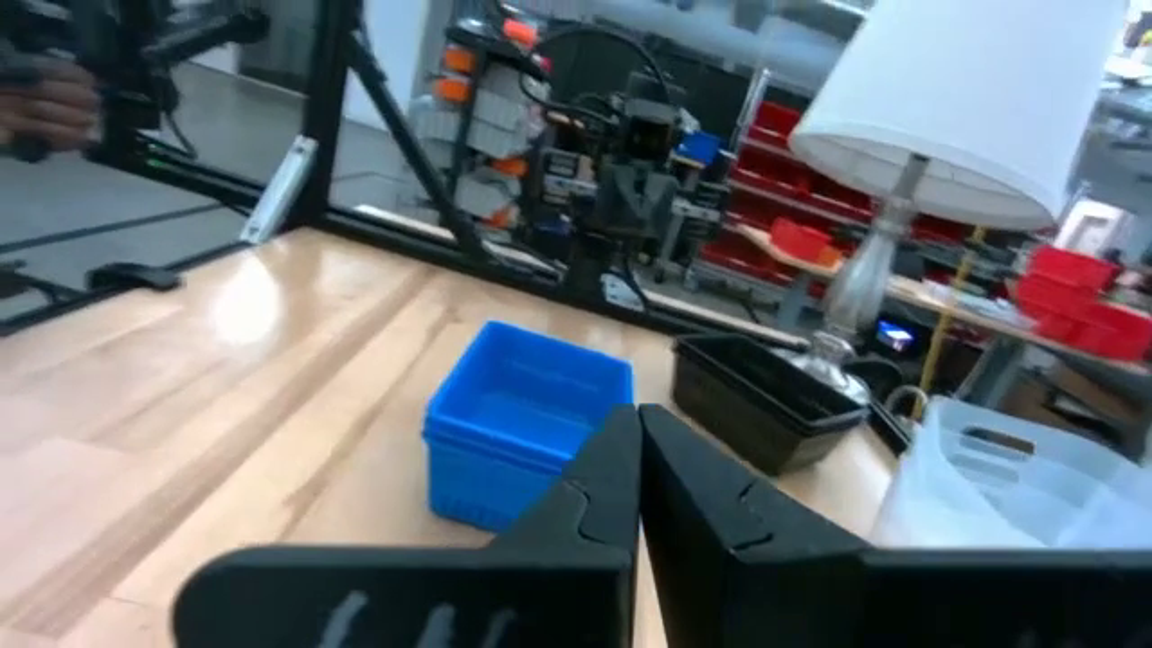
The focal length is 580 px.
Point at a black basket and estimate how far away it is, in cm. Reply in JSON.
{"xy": [765, 407], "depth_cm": 47.5}
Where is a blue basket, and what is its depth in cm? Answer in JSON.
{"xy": [526, 398], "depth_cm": 44.3}
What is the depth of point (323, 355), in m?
0.459
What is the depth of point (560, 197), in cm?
56.0
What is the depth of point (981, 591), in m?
0.035
